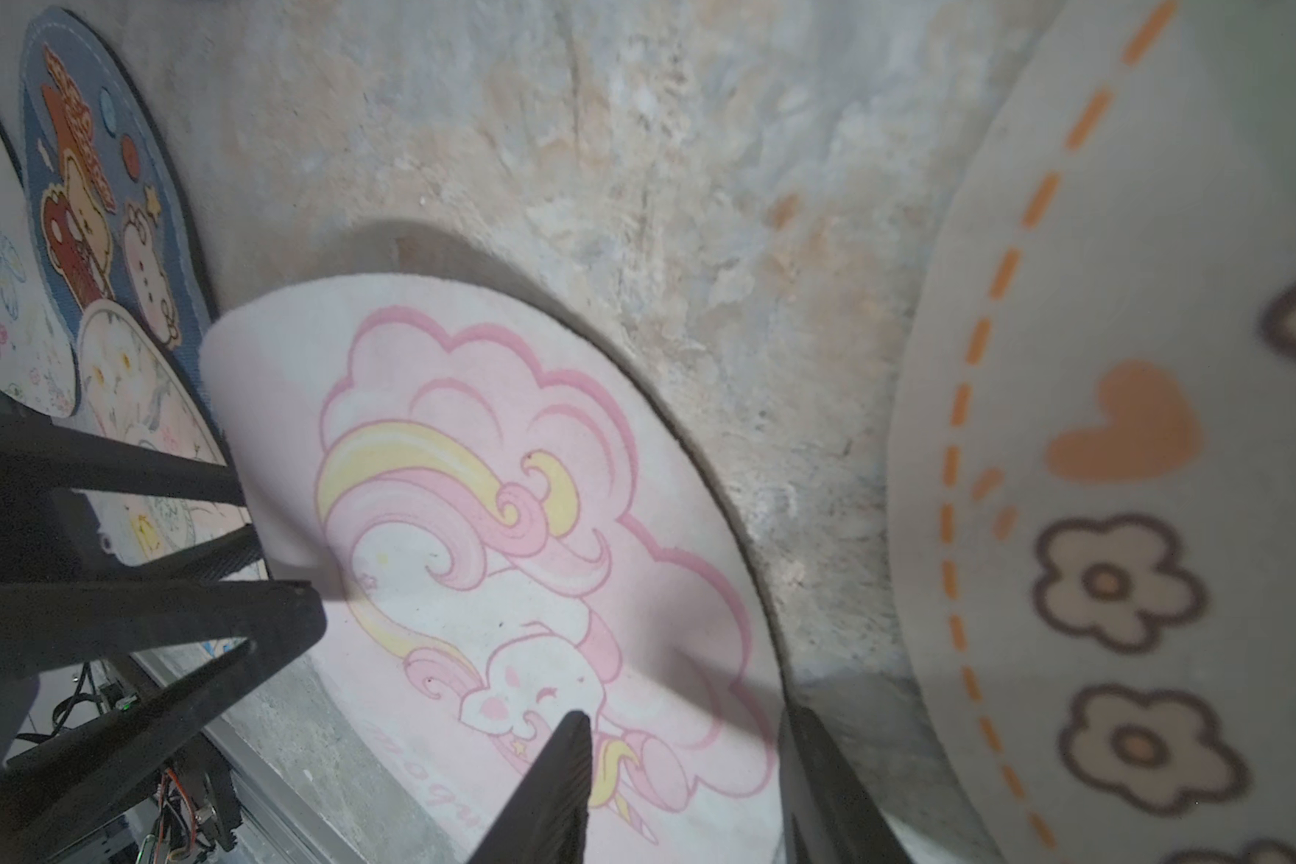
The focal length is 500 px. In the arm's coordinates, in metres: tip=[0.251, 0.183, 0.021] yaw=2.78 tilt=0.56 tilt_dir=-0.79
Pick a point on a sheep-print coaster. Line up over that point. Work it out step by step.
Sheep-print coaster: at (1150, 448)
Spot straight below the gripper: (713, 692)
Offset right in the image ≈ 0.059 m
Offset up in the image ≈ 0.058 m
Image right, in the arm's axes = (cos(yaw), sin(yaw)) = (cos(2.78), sin(2.78)) = (-0.935, 0.354)
Image up, in the arm's axes = (-sin(yaw), cos(yaw)) = (-0.354, -0.935)
Move = offset right × image right + offset up × image up = 0.059 × (-0.935, 0.354) + 0.058 × (-0.354, -0.935) = (-0.076, -0.033) m
Target = tip + move = (0.251, 0.183) + (-0.076, -0.033) = (0.175, 0.150) m
Length of the move = √((-0.076)² + (-0.033)²) = 0.083 m
Lined up already (within 0.02 m)? 0.083 ≥ 0.02, so no
